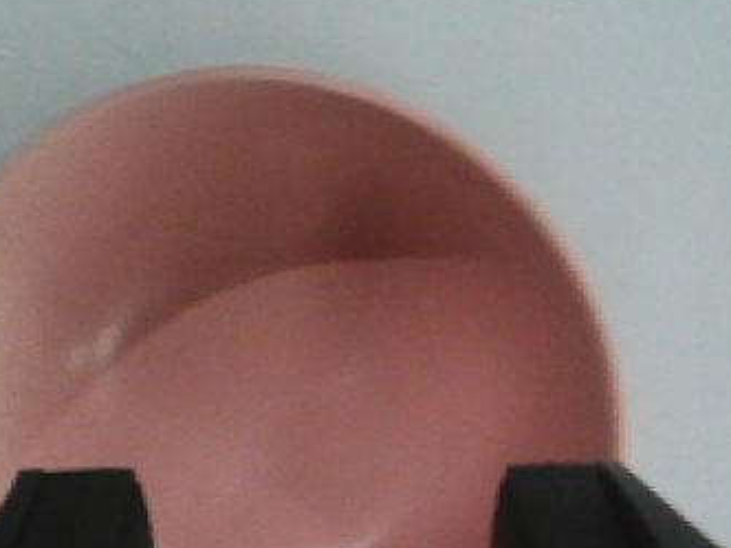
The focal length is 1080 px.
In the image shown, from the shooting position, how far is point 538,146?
272mm

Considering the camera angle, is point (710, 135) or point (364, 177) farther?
point (710, 135)

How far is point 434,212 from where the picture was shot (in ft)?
0.759

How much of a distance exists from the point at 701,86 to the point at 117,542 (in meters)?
0.217

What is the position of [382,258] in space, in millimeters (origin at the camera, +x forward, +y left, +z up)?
(250, -4, 4)

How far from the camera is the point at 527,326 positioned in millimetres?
240

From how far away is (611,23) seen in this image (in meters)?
0.274

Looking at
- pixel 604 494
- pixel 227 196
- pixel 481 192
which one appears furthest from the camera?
pixel 227 196

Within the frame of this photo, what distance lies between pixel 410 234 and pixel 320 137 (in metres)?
0.032

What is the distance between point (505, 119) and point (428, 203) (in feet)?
0.173

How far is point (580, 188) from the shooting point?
272 mm

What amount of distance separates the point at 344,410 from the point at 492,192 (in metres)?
0.072

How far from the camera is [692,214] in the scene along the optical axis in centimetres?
27.3

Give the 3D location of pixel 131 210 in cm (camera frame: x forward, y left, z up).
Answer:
(23.0, 5.0, 1.4)

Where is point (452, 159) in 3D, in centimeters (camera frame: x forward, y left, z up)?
(21.3, -1.7, 2.2)

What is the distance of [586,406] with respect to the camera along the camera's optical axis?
0.233m

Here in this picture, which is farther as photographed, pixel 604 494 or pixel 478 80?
pixel 478 80

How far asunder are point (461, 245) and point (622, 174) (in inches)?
2.34

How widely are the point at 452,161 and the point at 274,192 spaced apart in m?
0.044

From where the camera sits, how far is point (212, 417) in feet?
0.838

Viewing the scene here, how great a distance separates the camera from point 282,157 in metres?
0.230

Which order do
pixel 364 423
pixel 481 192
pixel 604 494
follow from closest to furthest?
pixel 604 494, pixel 481 192, pixel 364 423

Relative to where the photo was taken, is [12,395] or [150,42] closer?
[12,395]
